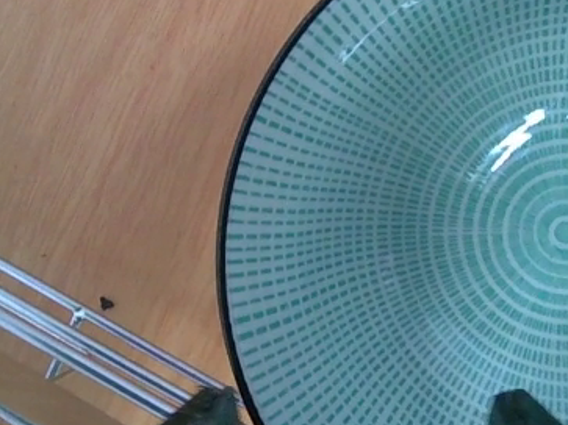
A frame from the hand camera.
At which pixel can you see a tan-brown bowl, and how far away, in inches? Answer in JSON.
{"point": null, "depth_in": null}

Give the pixel coordinates of the pale green patterned bowl. Answer in JSON.
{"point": [565, 227]}

How far does the camera sit from the spot at column 534, row 282 (inches)? Answer in JSON.
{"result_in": 5.1}

